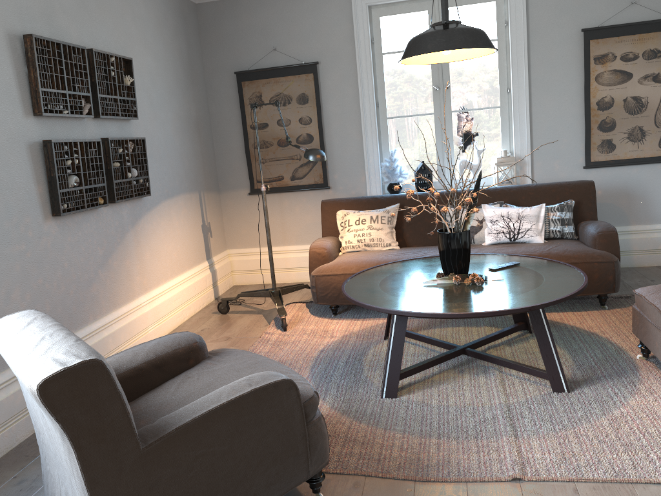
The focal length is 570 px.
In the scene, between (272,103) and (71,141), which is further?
(272,103)

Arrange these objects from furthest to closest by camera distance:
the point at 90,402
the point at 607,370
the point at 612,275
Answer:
1. the point at 612,275
2. the point at 607,370
3. the point at 90,402

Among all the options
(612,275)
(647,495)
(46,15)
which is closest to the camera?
(647,495)

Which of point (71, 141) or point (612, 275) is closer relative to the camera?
point (71, 141)

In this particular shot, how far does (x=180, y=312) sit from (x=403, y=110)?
8.54ft

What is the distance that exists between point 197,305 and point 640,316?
3.29m

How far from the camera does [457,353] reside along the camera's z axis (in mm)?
3166

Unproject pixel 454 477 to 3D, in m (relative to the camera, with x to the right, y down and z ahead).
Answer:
(0.46, 0.87, 2.14)

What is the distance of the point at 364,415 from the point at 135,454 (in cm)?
134

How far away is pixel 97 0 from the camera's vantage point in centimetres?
369

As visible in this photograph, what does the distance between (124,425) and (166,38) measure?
3831 mm

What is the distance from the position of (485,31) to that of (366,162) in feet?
4.90

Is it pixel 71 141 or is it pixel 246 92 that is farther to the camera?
pixel 246 92

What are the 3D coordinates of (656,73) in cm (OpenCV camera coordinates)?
(263, -137, 462)

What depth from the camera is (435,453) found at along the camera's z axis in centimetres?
232

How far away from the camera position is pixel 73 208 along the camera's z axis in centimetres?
327

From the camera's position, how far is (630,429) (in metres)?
2.36

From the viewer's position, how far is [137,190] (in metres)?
3.97

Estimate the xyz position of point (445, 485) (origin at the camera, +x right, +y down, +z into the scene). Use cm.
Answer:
(43, 89, 212)

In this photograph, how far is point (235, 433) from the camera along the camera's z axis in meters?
1.76

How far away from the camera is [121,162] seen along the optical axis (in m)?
3.75

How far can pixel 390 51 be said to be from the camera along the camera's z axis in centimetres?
505

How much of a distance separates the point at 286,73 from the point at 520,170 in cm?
224
